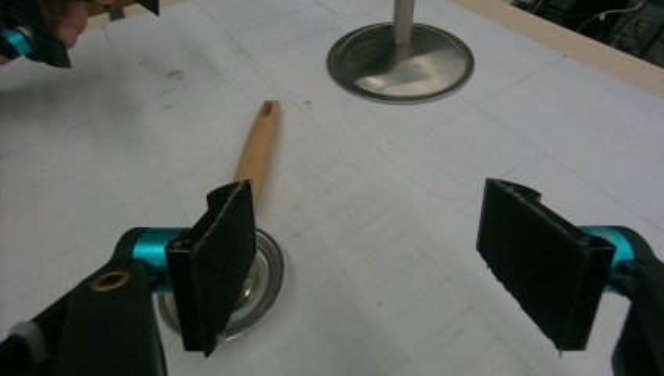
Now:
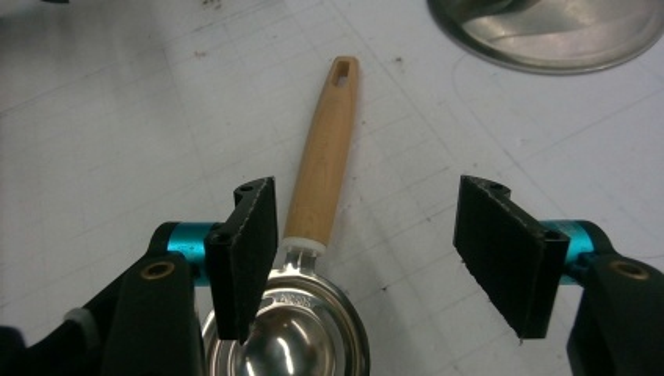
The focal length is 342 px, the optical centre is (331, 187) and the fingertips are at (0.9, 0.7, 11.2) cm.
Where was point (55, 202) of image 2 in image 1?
[47, 211]
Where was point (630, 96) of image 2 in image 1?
[453, 112]
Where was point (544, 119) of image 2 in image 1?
[402, 129]
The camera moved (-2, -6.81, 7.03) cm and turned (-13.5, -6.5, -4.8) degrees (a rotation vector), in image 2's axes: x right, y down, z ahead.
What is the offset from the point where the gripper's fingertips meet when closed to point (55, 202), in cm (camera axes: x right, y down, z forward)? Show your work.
Same point in image 1: (47, 211)
Lens distortion: small
Without the rotation = (47, 211) rotated by (13.5, 6.5, 4.8) degrees = (105, 110)
Parallax in y = 110 - 202 = -92 px
Pixels from centre = 110 - 187 = -77 px
Depth = (focal length * move down - pixels from centre * move ahead) / parallax = (342 * (-6.81) - (-77) * 7.03) / (-92) = (-2329.02 - (-541.31)) / (-92) = -1787.71 / (-92) = 19.4 cm
Right of the camera ≈ -15.8 cm
Down from the camera ≈ 0.9 cm
From the fingertips = (right, down, depth) - fingertips = (-15.8, 0.9, 19.4) - (0.9, 0.7, 11.2) = (-16.7, 0.2, 8.2) cm
Would the fingertips close on that exact spot? no
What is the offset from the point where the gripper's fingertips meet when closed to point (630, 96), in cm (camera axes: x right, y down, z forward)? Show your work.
Same point in image 1: (453, 112)
Lens distortion: small
Without the rotation = (453, 112) rotated by (13.5, 6.5, 4.8) degrees = (522, 29)
Parallax in x = 522 - 630 = -108 px
Pixels from centre = 522 - 331 = 191 px
Depth = (focal length * move right - pixels from centre * move ahead) / parallax = (342 * (-2) - 191 * 7.03) / (-108) = (-684 - 1342.73) / (-108) = -2026.73 / (-108) = 18.8 cm
Right of the camera ≈ 16.6 cm
Down from the camera ≈ -5.0 cm
From the fingertips = (right, down, depth) - fingertips = (16.6, -5.0, 18.8) - (0.9, 0.7, 11.2) = (15.7, -5.7, 7.6) cm
Would the fingertips close on that exact spot? no
